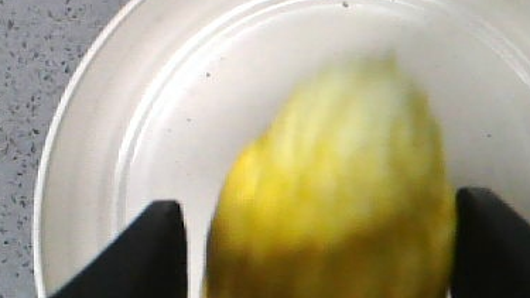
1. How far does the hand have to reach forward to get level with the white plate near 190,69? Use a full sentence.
Looking down the gripper's axis, the fingertips are behind the white plate near 190,69 by 0.12 metres.
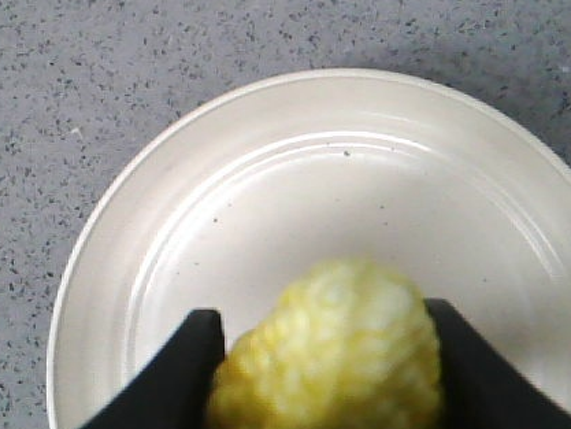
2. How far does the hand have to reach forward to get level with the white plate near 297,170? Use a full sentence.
Looking down the gripper's axis, the fingertips are behind the white plate near 297,170 by 0.12 metres.
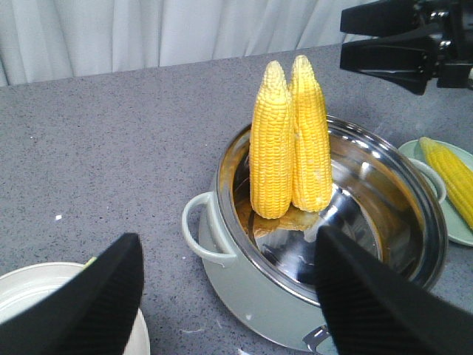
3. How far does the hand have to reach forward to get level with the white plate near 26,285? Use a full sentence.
Looking down the gripper's axis, the fingertips are behind the white plate near 26,285 by 0.20 metres.
